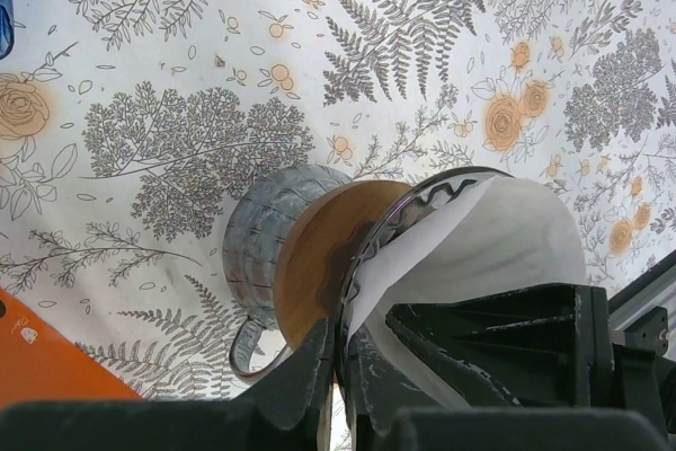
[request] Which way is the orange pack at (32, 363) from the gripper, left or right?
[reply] left
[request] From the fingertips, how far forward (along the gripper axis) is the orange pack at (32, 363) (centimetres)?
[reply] 2.0cm
